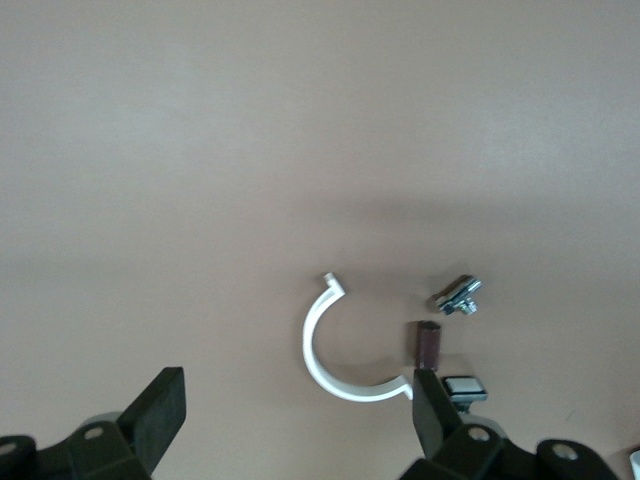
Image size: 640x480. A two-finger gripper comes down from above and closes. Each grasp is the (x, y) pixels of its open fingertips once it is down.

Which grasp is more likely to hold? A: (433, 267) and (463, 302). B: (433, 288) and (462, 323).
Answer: B

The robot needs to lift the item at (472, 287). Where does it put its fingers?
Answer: [[449, 280], [470, 316]]

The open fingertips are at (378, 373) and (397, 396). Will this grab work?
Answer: Yes

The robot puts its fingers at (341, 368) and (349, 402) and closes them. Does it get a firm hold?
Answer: Yes

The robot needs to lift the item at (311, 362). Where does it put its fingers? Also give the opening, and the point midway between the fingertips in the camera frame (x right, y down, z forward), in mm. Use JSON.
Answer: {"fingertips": [[304, 371], [326, 357]], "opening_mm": 34, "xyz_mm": [-10, 156, 502]}

